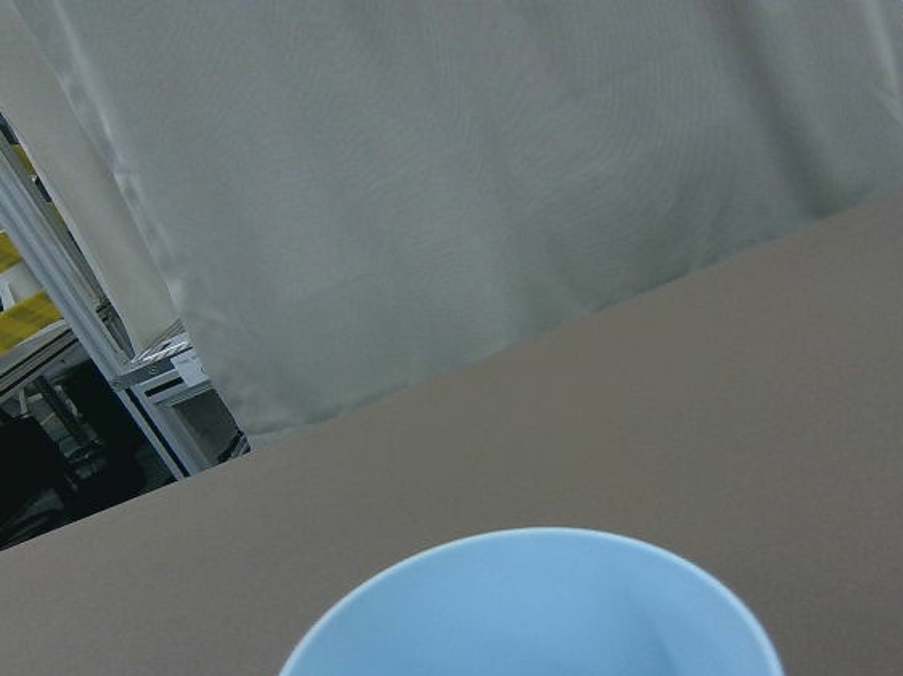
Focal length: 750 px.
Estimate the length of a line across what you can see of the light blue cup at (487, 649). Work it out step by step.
Physical size ≈ 8.5 cm
Endpoints: (296, 649), (773, 649)
Size in the image = 773 - 296 = 477 px
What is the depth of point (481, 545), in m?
0.16
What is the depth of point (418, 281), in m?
1.04
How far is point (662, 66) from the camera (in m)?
0.97
